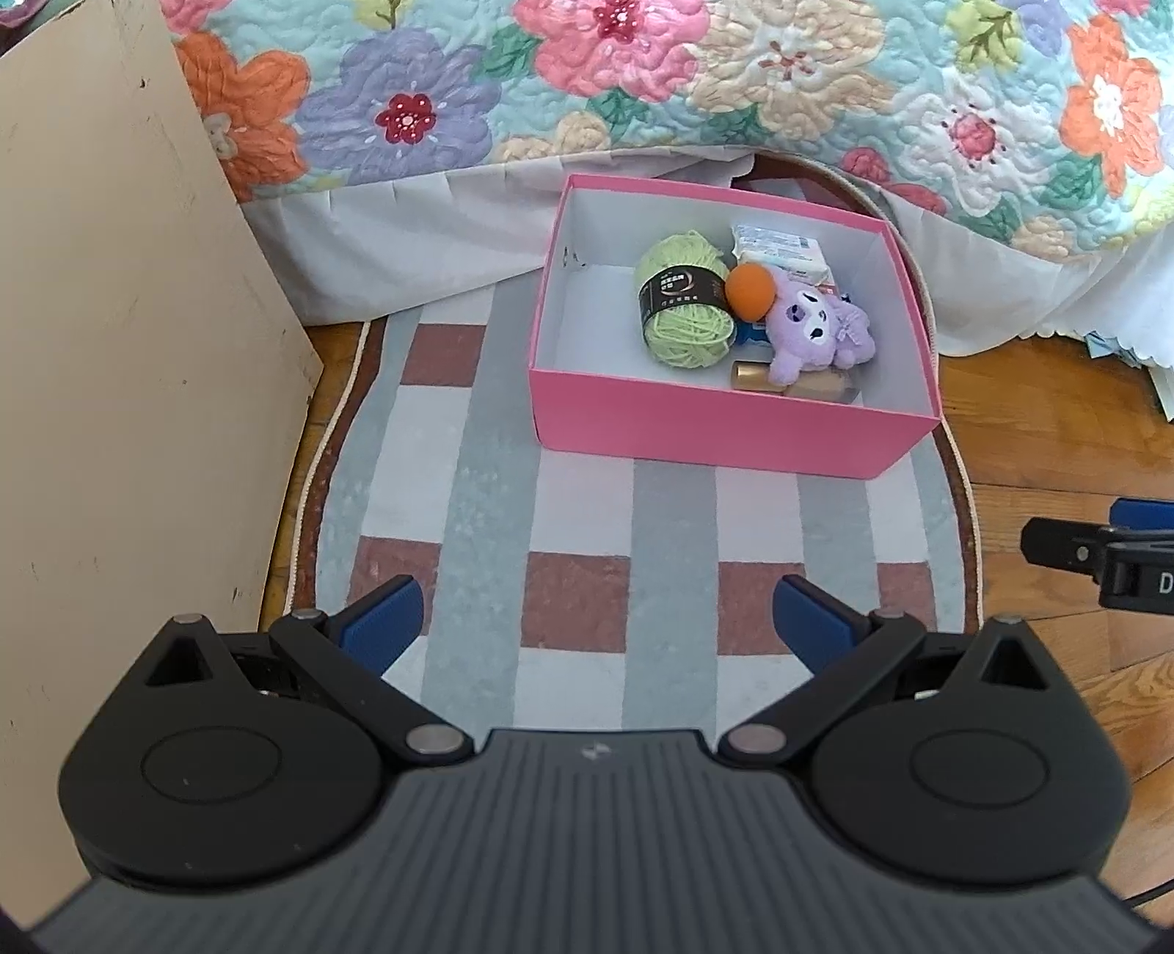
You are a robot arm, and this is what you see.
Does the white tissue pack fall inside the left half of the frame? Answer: No.
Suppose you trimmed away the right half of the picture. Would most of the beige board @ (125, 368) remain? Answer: Yes.
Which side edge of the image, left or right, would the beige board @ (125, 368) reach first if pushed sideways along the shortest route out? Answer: Left.
